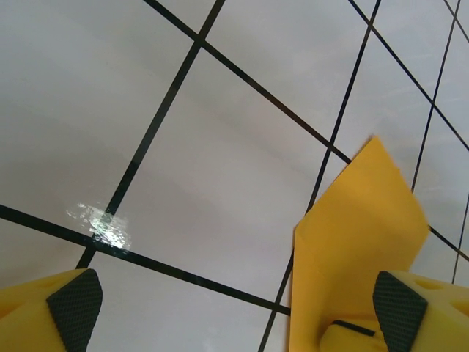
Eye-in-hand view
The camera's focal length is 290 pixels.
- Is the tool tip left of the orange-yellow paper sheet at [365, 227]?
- Yes
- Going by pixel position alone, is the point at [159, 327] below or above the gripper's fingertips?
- Below
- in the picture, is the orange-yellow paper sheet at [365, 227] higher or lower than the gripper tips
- Higher
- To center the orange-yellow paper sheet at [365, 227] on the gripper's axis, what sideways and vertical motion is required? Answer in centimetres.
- Right 9 cm, then down 5 cm
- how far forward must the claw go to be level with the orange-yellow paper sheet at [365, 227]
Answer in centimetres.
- Around 9 cm
